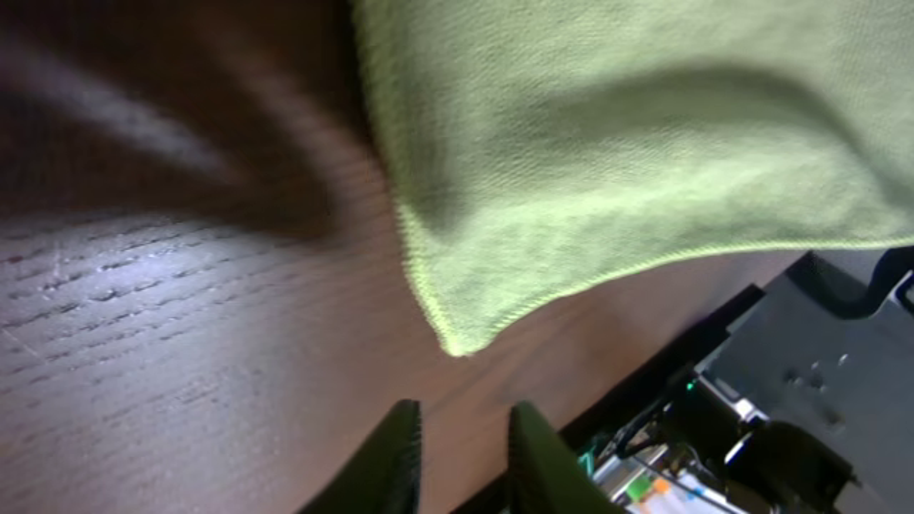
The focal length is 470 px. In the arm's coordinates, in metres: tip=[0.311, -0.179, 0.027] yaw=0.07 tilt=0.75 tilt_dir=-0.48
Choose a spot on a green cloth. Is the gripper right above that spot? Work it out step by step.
Green cloth: pixel (620, 136)
Where the gripper would land: (361, 301)
Gap right in the picture ≈ 0.070 m
Gap up in the picture ≈ 0.029 m
Picture right, in the arm's axes = (cos(yaw), sin(yaw)) = (cos(0.07), sin(0.07)) = (0.998, 0.070)
Picture up, in the arm's axes = (-sin(yaw), cos(yaw)) = (-0.070, 0.998)
Move = gap right · picture right + gap up · picture up = 0.070 · (0.998, 0.070) + 0.029 · (-0.070, 0.998) = (0.068, 0.034) m
Goal = tip + move = (0.311, -0.179) + (0.068, 0.034) = (0.379, -0.145) m
Distance to move = √(0.068² + 0.034²) = 0.076 m
Lined up (within 0.02 m)? 0.076 ≥ 0.02, so no
